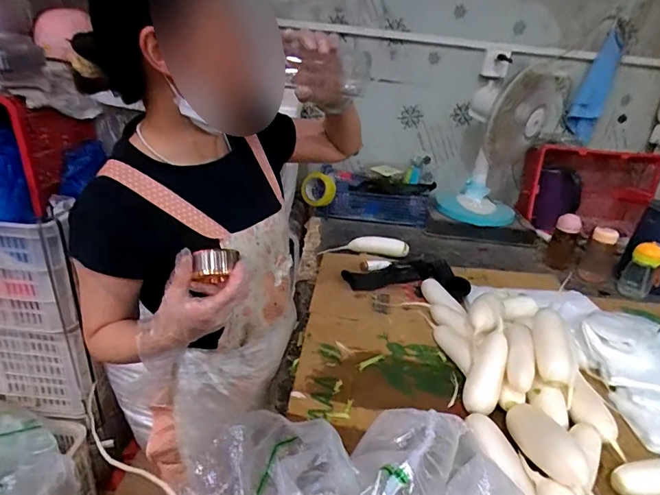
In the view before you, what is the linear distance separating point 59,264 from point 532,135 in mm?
1444

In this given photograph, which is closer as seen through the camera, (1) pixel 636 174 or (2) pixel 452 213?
(2) pixel 452 213

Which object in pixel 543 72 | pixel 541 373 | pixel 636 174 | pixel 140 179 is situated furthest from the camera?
pixel 636 174

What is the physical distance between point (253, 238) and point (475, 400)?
1.542 ft

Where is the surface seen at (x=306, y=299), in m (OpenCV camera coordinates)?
(-0.061, 0.134, 1.134)

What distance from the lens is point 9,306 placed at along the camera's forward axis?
122.3cm

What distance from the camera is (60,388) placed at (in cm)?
134.2

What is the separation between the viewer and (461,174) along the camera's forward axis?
5.774 ft

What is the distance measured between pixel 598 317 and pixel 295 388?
66.1cm

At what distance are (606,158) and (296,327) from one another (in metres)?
1.336

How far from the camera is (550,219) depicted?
5.420 feet

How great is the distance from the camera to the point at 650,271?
1.215 metres

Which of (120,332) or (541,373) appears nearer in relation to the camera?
(120,332)

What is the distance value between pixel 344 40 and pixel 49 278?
111.5 cm

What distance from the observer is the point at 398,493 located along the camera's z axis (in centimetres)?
47.7

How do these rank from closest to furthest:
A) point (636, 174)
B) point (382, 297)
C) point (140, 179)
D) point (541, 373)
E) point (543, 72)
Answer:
1. point (140, 179)
2. point (541, 373)
3. point (382, 297)
4. point (543, 72)
5. point (636, 174)

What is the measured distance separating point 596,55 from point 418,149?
658mm

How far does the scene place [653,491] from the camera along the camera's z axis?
1.991 ft

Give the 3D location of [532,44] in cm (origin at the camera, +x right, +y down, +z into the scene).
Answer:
(67.1, -67.3, 145.7)

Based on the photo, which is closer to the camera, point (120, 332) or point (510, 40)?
point (120, 332)

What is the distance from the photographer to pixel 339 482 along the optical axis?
1.805 ft

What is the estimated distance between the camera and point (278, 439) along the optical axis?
602 millimetres

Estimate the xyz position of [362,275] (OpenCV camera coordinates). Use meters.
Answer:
(0.087, 0.076, 1.177)
